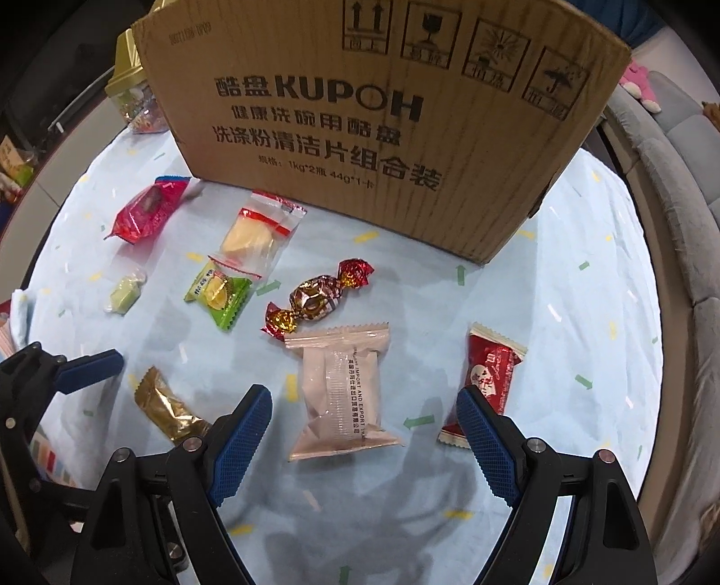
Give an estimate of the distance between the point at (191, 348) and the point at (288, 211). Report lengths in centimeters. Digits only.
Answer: 10.7
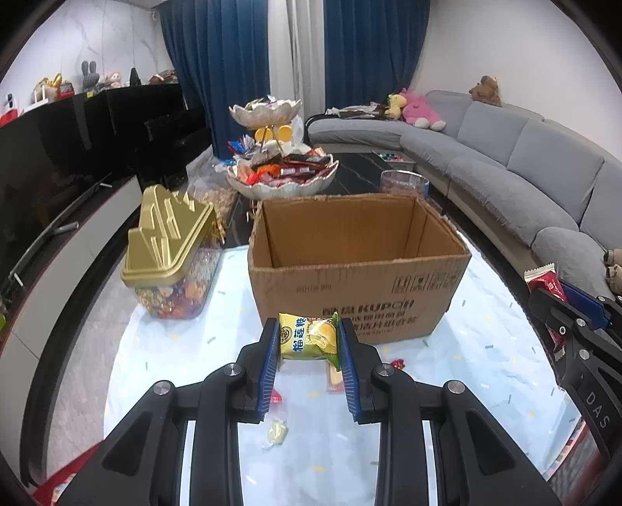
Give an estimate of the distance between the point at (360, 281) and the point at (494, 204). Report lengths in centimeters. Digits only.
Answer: 100.3
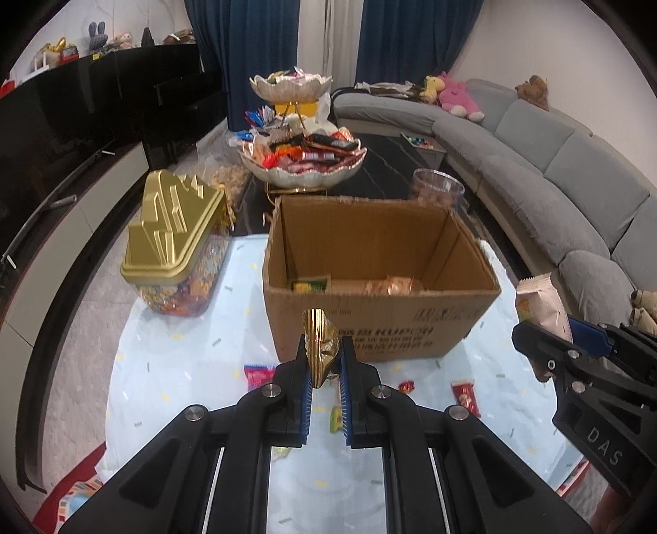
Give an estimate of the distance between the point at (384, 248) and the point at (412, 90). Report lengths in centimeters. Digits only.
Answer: 214.8
